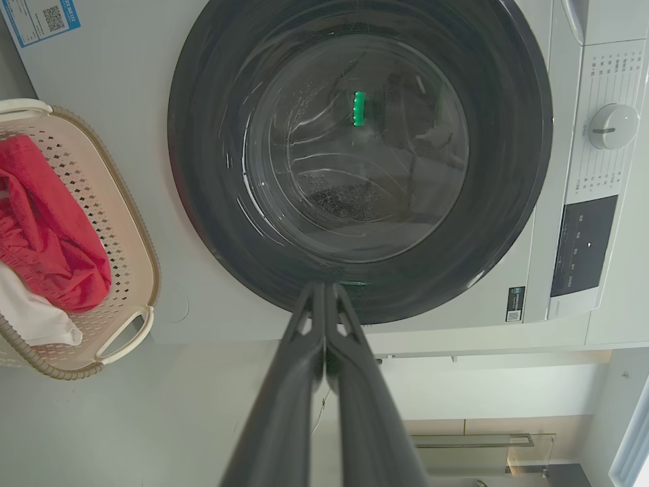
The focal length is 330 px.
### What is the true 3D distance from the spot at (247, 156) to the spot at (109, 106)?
193 millimeters

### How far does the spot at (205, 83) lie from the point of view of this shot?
397 millimeters

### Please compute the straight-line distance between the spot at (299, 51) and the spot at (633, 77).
372 millimeters

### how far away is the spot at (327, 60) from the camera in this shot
420 millimeters

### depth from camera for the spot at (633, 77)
344 millimeters

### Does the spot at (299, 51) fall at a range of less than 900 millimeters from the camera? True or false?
True

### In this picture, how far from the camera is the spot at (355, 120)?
456 millimeters

